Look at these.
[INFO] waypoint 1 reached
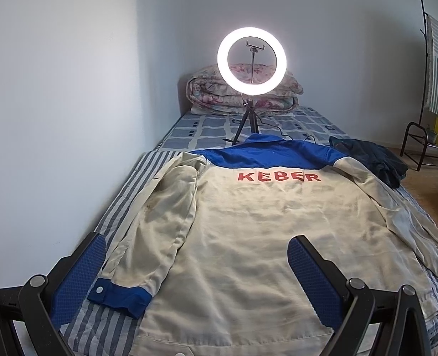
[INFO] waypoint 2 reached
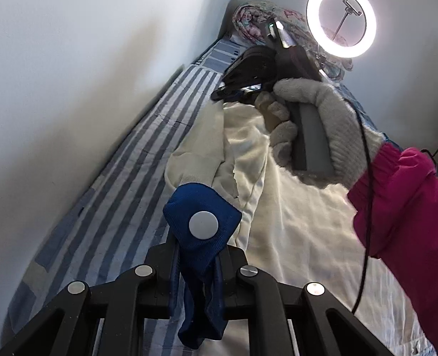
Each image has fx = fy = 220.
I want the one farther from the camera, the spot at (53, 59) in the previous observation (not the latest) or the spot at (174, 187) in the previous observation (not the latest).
the spot at (174, 187) in the previous observation (not the latest)

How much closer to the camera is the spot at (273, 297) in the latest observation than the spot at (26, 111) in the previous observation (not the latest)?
0.199 metres

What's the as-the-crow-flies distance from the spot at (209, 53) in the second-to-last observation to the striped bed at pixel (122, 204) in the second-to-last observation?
1.598 metres

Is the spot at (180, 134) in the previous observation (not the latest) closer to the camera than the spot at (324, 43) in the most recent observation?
no

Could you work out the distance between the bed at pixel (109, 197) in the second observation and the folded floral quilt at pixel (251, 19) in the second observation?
1.140 metres

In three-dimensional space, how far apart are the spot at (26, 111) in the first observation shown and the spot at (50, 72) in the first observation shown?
0.106 metres

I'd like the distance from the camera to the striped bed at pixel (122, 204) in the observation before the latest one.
0.533 metres

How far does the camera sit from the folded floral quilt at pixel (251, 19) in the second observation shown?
0.930 metres

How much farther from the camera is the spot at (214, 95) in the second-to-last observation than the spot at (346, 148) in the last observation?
1.098 metres

